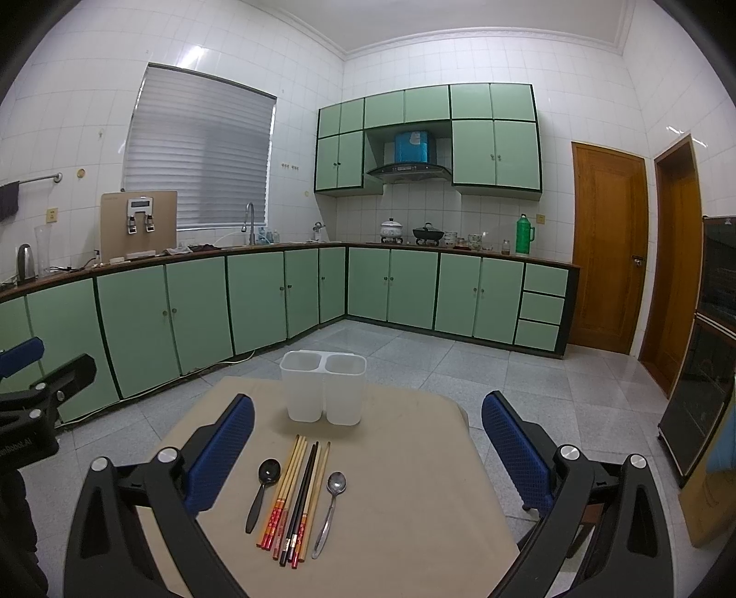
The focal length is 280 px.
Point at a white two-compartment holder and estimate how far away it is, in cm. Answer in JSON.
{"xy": [323, 388], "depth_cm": 48.2}
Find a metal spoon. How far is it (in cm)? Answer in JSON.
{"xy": [330, 511], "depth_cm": 30.9}
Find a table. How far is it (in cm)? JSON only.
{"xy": [414, 528], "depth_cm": 28.3}
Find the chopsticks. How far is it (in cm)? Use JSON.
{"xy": [294, 496], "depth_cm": 33.1}
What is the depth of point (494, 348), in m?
2.218
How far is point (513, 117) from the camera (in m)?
1.740
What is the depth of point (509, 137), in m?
1.818
